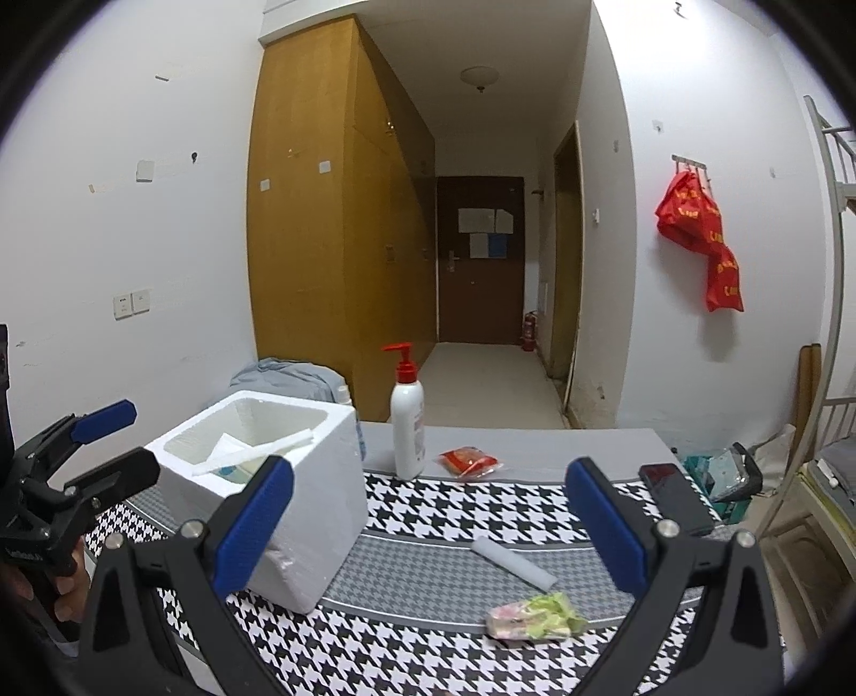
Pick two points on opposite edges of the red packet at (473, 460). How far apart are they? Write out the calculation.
Physical size ≈ 7.4 cm
Endpoints: (445, 468), (492, 456)
Size in pixels = √((492 − 445)² + (468 − 456)²) = 49 px
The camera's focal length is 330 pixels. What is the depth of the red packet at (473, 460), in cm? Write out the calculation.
Distance = focal length × physical size ÷ size in pixels = 330 × 7.4 ÷ 49 = 49.8 cm
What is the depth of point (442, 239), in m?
3.696
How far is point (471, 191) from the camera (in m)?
3.450
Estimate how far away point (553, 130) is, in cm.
220.4
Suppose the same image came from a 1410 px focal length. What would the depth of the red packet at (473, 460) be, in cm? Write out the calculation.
Distance = focal length × physical size ÷ size in pixels = 1410 × 7.4 ÷ 49 = 212.9 cm
